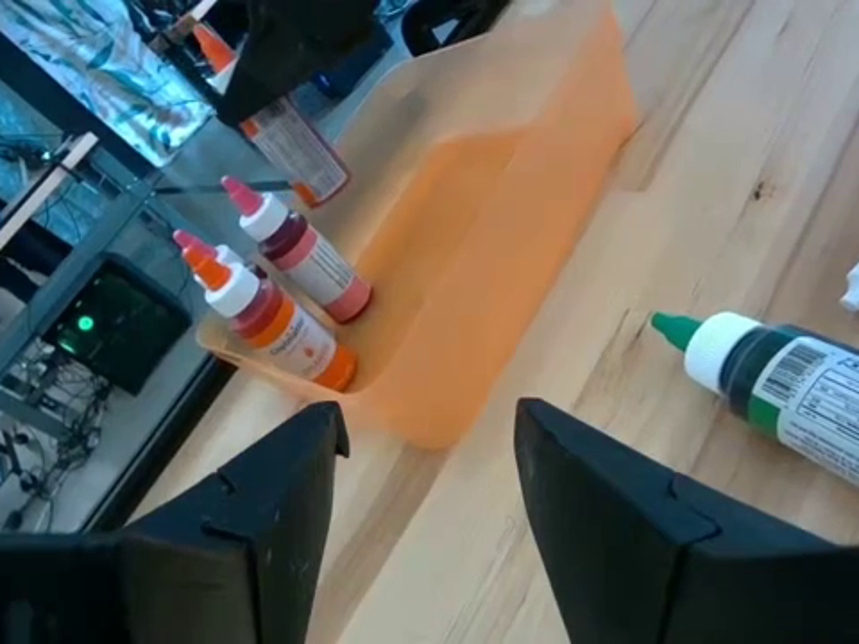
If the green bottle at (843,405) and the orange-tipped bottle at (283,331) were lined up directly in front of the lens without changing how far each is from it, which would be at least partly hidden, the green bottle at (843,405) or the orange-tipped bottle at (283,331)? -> the orange-tipped bottle
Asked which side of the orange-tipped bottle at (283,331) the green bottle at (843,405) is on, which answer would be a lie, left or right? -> left
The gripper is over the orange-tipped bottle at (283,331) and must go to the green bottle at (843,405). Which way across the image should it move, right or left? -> right
